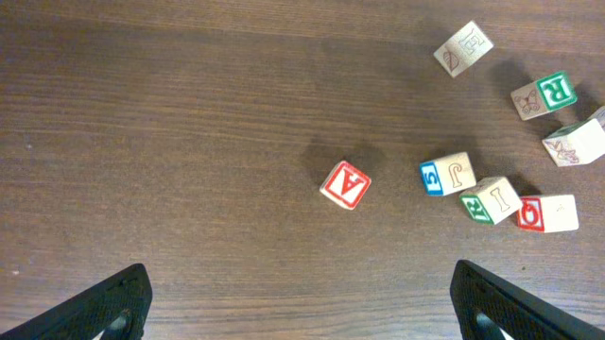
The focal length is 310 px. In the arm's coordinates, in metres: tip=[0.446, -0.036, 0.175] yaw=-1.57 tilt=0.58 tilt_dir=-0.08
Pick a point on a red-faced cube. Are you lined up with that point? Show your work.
Red-faced cube: at (345, 185)
Where the gripper would land: (291, 232)
Error right in the image ≈ 0.043 m
Error up in the image ≈ 0.041 m
Image right, in the arm's axes = (cos(yaw), sin(yaw)) = (cos(-1.57), sin(-1.57)) = (0.001, -1.000)
Image up, in the arm's axes = (-sin(yaw), cos(yaw)) = (1.000, 0.001)
Move = error right · image right + error up · image up = 0.043 · (0.001, -1.000) + 0.041 · (1.000, 0.001) = (0.041, -0.043) m
New position = tip + move = (0.446, -0.036) + (0.041, -0.043) = (0.487, -0.079) m
Distance to move = √(0.041² + (-0.043)²) = 0.059 m
Lined up (within 0.02 m)? 0.059 ≥ 0.02, so no
